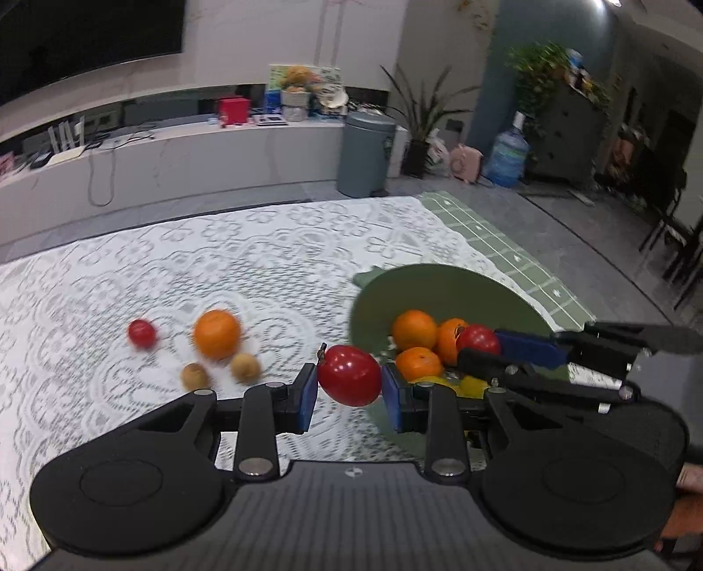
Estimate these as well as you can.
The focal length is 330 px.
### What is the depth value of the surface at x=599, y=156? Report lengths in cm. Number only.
303

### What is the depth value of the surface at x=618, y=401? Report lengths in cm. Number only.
10

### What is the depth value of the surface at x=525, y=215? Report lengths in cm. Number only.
183

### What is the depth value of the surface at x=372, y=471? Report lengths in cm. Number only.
6

